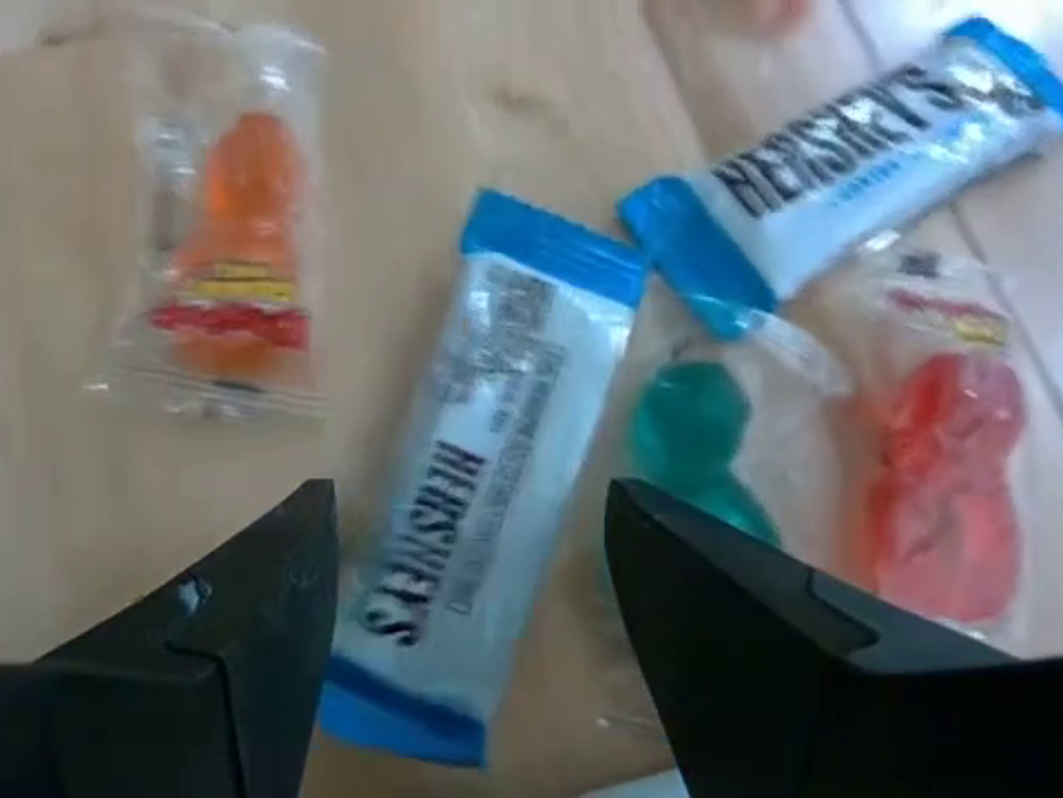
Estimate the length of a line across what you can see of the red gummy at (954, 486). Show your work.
Physical span ~ 2.4 cm
Edges: (874, 483), (1009, 489)
Apparent span = sqrt((1009 - 874)**2 + (489 - 483)**2) = 135 px
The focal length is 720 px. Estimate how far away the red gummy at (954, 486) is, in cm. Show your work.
Distance = focal length * physical span / apparent span = 720 * 2.4 / 135 = 12.8 cm
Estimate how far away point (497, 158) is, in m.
0.139
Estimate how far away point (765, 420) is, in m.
0.124
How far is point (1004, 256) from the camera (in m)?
0.140
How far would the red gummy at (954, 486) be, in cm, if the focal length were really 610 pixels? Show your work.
Distance = focal length * physical span / apparent span = 610 * 2.4 / 135 = 10.8 cm
